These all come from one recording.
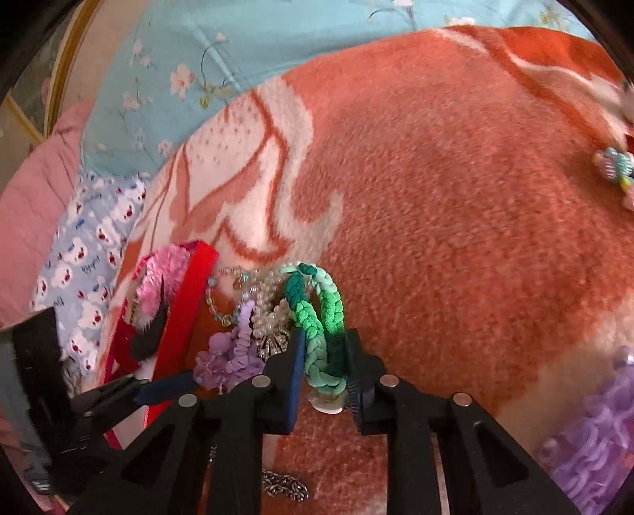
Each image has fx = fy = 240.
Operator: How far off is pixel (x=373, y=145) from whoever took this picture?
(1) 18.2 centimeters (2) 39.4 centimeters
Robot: (1)
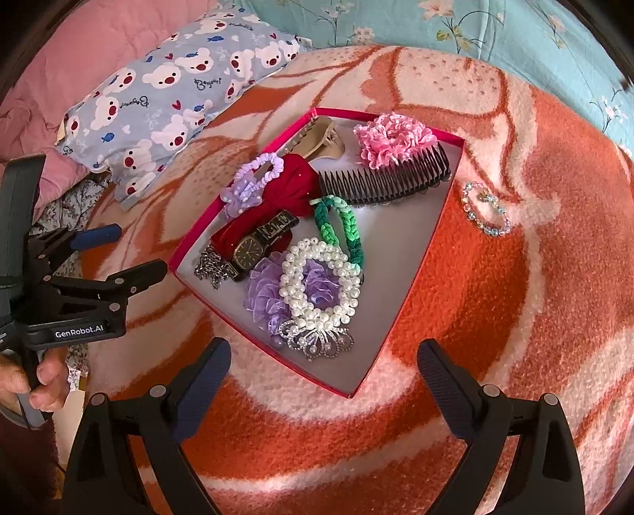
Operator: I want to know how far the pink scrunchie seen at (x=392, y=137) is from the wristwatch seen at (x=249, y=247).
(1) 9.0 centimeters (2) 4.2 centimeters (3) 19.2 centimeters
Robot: (3)
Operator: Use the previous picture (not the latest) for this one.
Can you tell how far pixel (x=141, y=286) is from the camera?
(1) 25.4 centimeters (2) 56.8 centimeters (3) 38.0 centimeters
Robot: (1)
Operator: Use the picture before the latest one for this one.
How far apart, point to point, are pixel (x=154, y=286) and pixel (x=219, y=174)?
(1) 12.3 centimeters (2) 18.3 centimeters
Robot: (2)
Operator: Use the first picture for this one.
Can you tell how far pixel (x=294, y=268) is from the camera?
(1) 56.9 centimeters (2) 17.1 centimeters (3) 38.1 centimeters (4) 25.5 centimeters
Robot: (2)
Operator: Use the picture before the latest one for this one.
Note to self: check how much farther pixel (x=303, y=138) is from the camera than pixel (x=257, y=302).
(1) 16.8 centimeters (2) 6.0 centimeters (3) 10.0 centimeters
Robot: (2)
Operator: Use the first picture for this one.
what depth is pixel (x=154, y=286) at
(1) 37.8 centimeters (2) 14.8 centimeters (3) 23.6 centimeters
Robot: (3)
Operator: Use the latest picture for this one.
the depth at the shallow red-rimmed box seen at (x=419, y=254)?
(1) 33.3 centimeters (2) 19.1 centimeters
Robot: (2)
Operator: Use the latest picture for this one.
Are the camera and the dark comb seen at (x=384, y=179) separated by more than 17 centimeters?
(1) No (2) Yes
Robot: (2)
